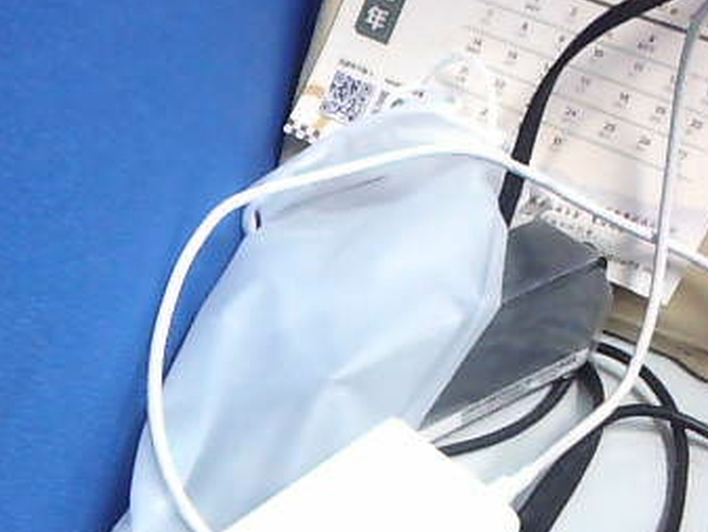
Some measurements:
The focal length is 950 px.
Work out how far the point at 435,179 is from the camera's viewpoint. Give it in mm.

328

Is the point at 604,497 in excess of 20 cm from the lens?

yes

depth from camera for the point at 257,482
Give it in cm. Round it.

23

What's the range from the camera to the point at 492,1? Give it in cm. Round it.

35

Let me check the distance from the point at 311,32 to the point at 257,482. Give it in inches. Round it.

9

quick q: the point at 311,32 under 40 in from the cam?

yes

